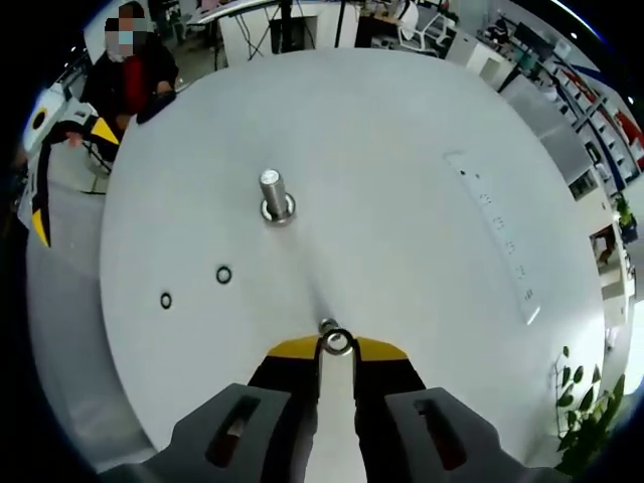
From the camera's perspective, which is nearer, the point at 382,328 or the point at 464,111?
the point at 382,328

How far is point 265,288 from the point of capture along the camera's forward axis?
0.196 meters

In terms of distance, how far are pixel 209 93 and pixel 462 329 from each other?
0.569 metres

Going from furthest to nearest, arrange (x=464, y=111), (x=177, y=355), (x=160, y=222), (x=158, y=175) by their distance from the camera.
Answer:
(x=464, y=111)
(x=158, y=175)
(x=160, y=222)
(x=177, y=355)

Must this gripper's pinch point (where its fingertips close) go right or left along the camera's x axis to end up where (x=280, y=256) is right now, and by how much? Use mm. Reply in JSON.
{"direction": "left", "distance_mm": 52}

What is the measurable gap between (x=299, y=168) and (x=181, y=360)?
0.847ft

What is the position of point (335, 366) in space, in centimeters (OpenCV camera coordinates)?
(0.6, 11.3, 17.7)

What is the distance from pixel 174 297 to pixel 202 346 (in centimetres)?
6.2

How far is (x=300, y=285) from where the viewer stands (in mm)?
200

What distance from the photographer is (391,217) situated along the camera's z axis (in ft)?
0.754

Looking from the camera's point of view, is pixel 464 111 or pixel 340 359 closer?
pixel 340 359

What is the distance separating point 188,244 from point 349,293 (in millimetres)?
183

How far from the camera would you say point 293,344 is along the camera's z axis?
0.091 m

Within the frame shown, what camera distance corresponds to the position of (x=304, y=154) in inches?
9.82

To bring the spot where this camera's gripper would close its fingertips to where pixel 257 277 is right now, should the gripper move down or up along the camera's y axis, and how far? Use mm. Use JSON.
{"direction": "up", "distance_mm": 31}

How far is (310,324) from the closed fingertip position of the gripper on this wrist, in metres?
0.068

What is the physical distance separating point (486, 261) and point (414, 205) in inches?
4.90

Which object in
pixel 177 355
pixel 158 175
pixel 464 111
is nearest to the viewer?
pixel 177 355

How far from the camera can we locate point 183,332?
0.173 m

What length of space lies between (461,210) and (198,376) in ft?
1.211

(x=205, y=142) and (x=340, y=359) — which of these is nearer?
(x=340, y=359)

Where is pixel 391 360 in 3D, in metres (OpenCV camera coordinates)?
(0.027, 0.049, 0.080)

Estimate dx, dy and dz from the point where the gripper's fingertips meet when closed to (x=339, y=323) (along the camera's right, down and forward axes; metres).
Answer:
(0.006, 0.011, 0.065)

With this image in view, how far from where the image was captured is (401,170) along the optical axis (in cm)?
25.4

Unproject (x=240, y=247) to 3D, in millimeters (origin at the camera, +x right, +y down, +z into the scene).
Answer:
(-91, 1, 207)

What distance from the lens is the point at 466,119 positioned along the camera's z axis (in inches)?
12.87

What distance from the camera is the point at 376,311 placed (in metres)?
0.197
